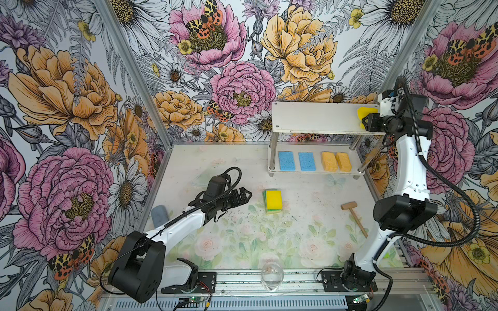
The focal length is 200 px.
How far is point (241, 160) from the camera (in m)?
1.15
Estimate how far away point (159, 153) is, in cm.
117.9
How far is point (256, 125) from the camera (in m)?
1.20
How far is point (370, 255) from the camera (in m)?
0.61
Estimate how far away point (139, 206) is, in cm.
97.4
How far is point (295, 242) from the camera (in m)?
0.86
